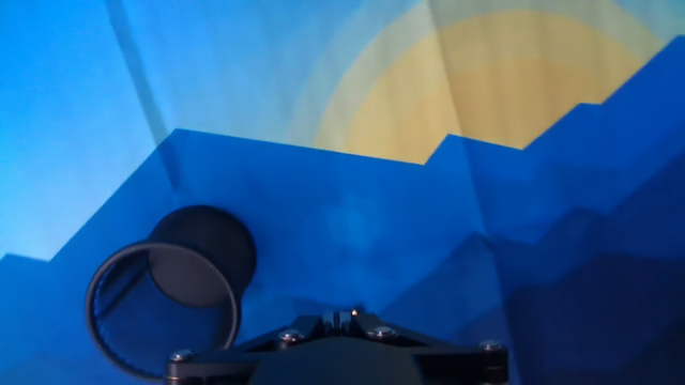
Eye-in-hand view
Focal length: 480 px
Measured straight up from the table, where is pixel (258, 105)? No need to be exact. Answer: Its height is 0 inches.
